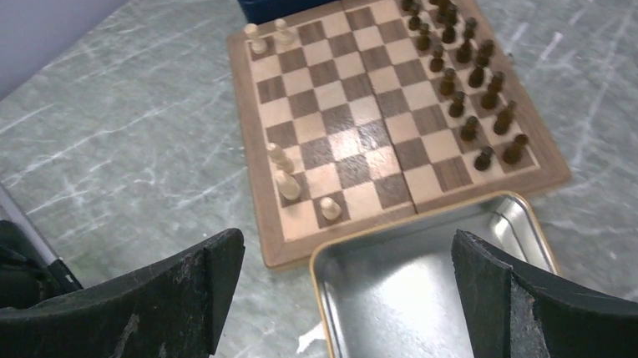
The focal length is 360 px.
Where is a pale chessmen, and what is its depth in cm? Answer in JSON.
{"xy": [259, 46], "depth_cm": 40.5}
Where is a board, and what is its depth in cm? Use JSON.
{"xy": [340, 100], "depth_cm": 37.6}
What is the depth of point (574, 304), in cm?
7.1
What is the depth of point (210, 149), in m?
0.402
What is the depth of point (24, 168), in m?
0.420
